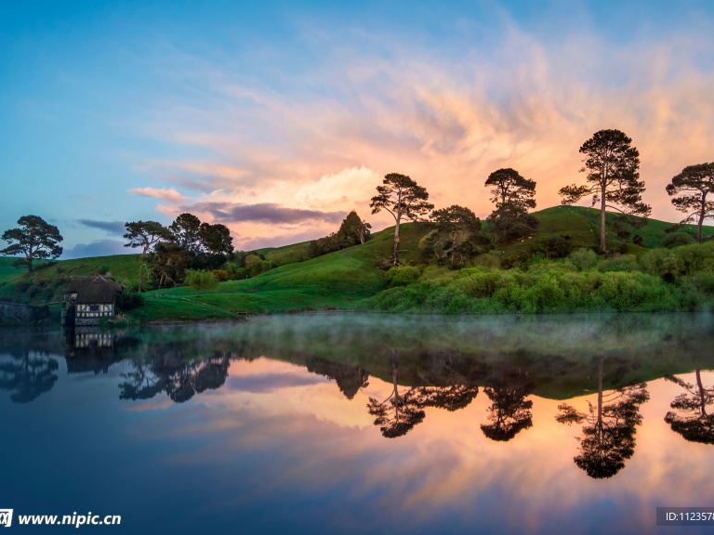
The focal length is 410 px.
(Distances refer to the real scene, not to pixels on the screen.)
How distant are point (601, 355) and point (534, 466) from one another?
10431 millimetres

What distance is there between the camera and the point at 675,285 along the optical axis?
3340cm

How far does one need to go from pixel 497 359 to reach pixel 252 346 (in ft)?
40.4

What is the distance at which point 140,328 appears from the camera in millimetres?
32821

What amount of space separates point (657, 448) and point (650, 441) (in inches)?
12.2

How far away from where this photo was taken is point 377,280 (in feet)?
186

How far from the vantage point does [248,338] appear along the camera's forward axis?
24651 millimetres

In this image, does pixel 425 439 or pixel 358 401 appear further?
pixel 358 401

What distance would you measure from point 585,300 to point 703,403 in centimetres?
2649

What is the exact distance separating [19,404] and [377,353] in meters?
11.3

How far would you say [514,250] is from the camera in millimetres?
55272

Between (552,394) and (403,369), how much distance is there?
17.5 feet

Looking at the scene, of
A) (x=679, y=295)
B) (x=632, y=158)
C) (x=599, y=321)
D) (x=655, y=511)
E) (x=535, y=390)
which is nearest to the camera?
(x=655, y=511)

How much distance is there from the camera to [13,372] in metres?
15.5

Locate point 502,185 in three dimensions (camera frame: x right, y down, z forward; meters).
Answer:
(23.89, -13.42, 64.13)

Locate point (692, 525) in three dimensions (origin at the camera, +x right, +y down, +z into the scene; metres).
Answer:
(3.94, 3.04, 4.37)

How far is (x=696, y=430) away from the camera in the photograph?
7093 millimetres

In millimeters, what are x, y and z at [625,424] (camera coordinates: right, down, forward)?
(5405, 3161, 7635)

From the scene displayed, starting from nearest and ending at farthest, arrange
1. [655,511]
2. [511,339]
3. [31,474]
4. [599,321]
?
1. [655,511]
2. [31,474]
3. [511,339]
4. [599,321]

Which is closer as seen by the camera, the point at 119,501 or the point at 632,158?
the point at 119,501

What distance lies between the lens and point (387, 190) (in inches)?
2519

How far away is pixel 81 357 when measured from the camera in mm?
19303

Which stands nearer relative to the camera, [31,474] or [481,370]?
[31,474]
